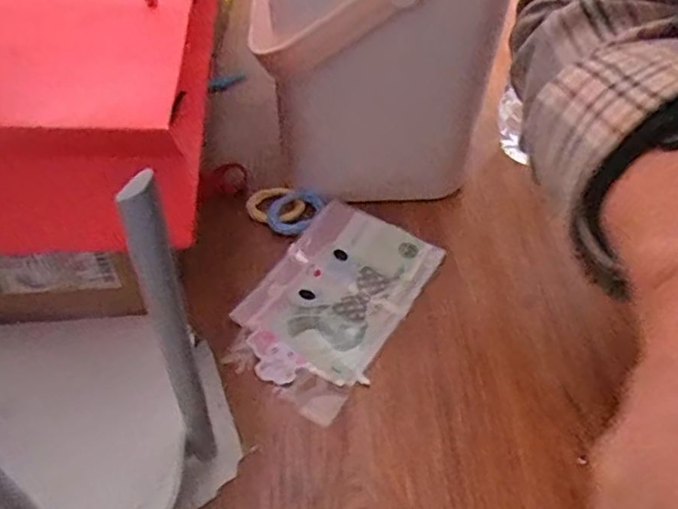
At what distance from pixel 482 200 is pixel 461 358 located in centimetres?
13.7

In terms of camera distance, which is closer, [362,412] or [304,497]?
[304,497]

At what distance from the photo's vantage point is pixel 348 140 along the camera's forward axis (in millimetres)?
441

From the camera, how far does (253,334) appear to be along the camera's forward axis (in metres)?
0.384

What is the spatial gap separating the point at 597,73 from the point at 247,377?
0.251 m

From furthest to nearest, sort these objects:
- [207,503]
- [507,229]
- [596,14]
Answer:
[507,229] → [207,503] → [596,14]

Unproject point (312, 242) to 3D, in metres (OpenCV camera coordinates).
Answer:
(-0.019, -0.009, 0.437)

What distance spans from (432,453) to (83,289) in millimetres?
226

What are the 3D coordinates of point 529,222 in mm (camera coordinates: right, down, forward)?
(139, -23, 447)

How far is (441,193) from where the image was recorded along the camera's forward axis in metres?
0.474

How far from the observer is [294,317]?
0.396 metres

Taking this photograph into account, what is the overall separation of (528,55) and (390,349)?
18.9 cm

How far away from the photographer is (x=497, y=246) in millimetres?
437

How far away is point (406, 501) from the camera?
0.325 m

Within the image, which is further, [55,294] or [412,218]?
[412,218]

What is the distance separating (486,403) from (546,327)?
0.072 m

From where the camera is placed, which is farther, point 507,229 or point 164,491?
point 507,229

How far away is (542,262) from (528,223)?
0.115ft

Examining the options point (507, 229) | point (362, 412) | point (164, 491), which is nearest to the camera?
point (164, 491)

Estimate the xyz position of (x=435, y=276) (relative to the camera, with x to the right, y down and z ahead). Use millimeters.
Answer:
(67, 16, 424)

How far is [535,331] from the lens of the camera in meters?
0.396

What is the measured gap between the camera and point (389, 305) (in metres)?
0.406

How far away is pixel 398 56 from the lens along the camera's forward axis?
382 millimetres
